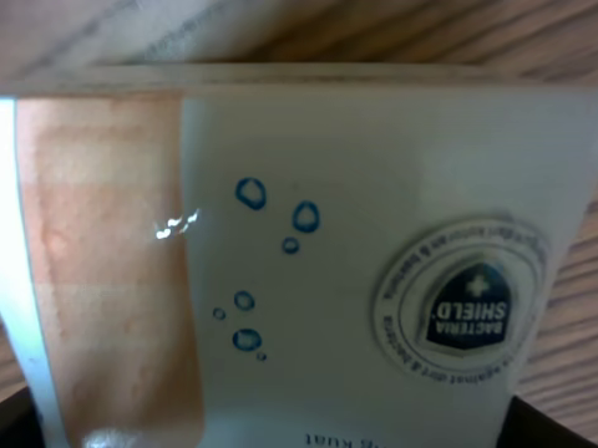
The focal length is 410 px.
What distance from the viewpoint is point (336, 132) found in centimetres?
4.4

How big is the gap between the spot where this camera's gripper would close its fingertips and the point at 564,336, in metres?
0.08

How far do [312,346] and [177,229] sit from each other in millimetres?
23

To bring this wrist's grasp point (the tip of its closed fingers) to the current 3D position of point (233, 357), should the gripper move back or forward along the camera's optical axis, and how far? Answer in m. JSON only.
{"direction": "back", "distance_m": 0.040}

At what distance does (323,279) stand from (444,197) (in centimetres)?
1.7

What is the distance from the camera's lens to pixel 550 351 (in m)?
0.11

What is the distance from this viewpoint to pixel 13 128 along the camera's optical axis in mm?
44

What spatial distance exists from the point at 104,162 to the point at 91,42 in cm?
4.4

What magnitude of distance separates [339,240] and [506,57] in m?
0.06

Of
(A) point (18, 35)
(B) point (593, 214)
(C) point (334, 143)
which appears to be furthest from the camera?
(B) point (593, 214)

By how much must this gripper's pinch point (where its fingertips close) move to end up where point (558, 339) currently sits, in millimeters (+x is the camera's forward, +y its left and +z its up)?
(15, -76, 5)

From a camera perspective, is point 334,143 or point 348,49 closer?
point 334,143

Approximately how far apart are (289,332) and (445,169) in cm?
2.8

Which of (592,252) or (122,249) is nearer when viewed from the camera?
(122,249)

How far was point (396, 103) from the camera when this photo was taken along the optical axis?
4.3 centimetres

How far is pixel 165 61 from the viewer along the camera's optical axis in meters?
0.08

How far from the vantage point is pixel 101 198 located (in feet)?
0.15

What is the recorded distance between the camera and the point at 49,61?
0.07 m

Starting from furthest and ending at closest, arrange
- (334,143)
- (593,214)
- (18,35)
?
(593,214) > (18,35) > (334,143)

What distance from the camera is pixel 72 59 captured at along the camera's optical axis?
7.5 cm

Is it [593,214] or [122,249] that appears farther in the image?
[593,214]

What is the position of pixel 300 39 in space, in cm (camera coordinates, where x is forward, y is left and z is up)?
(7.7, 0.0, 3.5)

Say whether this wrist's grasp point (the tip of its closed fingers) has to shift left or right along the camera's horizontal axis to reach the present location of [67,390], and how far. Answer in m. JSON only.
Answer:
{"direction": "left", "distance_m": 0.025}

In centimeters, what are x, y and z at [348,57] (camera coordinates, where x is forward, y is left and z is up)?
(7.9, -0.9, 3.2)

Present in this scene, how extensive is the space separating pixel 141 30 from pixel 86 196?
0.04 metres

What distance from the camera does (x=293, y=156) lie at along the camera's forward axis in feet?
0.15

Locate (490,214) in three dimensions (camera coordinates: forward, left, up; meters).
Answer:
(0.049, -0.022, 0.001)
